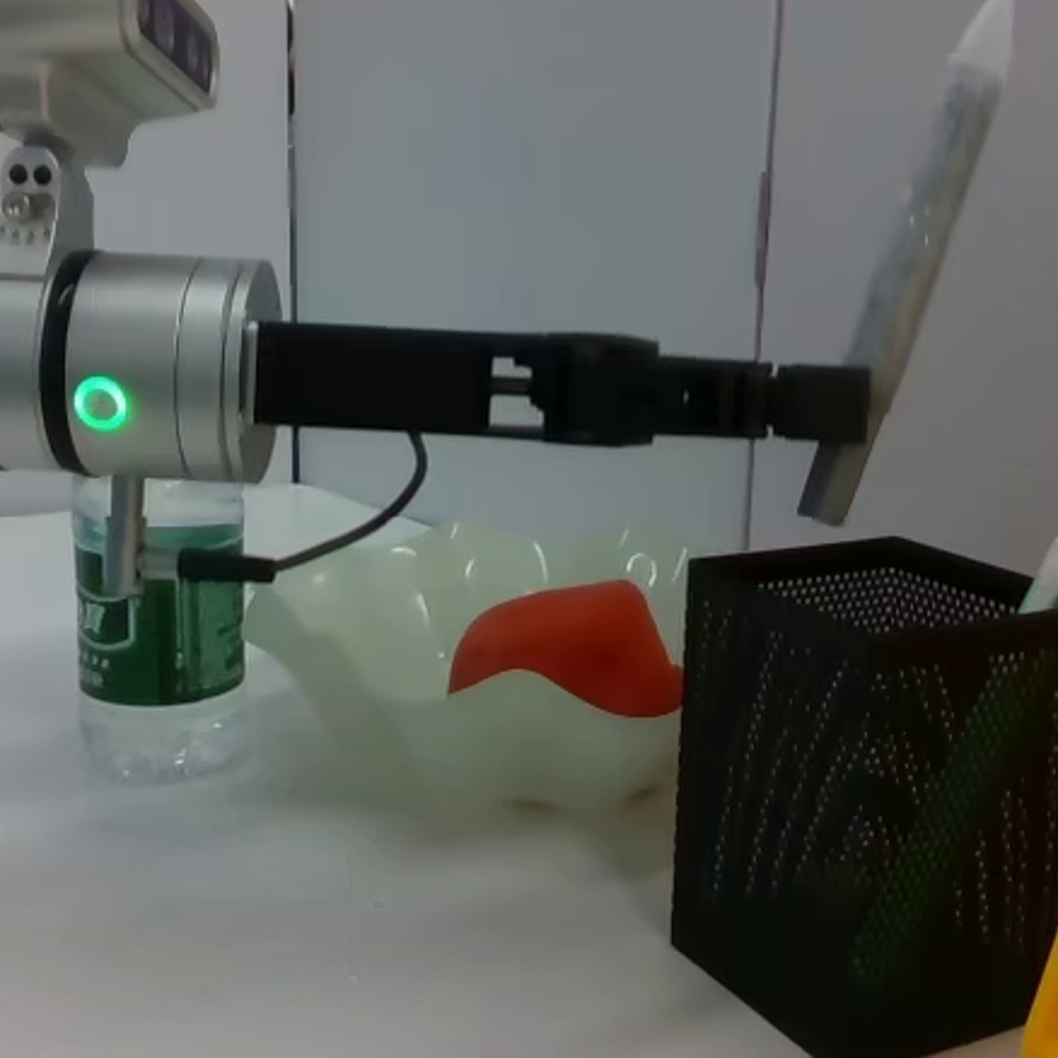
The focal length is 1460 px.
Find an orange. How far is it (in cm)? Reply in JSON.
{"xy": [580, 636], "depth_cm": 50.1}
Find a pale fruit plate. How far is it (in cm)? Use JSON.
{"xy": [411, 672], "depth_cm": 59.7}
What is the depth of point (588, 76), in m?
0.73
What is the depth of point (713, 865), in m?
0.39
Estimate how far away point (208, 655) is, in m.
0.51
